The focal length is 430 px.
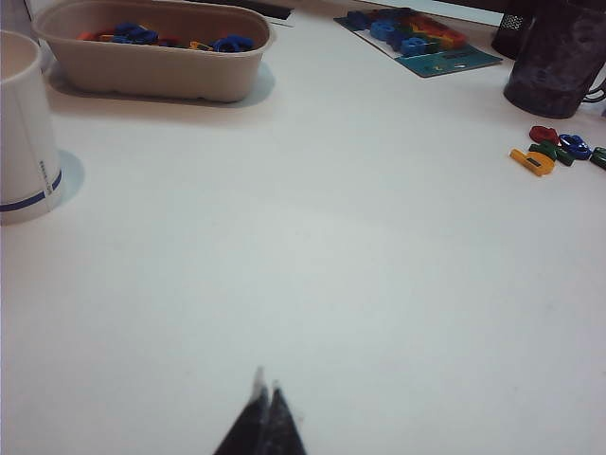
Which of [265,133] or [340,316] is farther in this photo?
[265,133]

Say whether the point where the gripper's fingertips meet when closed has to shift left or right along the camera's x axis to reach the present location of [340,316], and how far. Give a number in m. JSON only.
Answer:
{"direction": "right", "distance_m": 0.025}

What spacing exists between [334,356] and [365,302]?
0.038m

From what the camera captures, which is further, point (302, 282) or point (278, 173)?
point (278, 173)

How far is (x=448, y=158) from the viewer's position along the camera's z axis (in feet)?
1.133

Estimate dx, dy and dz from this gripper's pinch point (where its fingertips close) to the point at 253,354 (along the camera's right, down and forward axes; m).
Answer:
(-0.017, 0.023, 0.106)

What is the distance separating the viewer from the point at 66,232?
24.4 centimetres

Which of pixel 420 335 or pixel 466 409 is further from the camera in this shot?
pixel 420 335

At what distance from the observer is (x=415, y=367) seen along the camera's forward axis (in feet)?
0.678

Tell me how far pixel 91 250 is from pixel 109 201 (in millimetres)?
42

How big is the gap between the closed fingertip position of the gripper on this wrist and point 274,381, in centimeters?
10.3

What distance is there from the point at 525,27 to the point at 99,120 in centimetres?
48.1

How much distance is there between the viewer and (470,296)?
243mm

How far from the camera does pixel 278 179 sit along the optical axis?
0.301 m

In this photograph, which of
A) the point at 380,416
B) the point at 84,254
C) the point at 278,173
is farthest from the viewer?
the point at 278,173

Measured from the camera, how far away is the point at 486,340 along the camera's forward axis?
22.3 cm

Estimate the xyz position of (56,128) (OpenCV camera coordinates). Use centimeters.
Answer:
(-18.3, -7.1, 31.5)

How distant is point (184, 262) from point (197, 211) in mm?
42

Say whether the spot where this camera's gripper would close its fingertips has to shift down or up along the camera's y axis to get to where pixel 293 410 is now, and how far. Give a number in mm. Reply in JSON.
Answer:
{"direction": "down", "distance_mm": 42}

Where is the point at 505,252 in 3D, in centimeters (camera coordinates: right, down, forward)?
(12.4, 1.7, 27.2)

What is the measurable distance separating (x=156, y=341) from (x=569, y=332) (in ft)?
0.699

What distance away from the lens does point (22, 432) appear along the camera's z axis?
16.6 cm

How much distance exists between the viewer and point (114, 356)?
0.193 meters

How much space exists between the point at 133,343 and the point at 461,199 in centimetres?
23.0

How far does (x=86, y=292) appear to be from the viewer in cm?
21.6

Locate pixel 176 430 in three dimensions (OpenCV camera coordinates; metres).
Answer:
(-0.053, 0.082, 0.174)

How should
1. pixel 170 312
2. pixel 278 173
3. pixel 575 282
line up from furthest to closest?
1. pixel 278 173
2. pixel 575 282
3. pixel 170 312
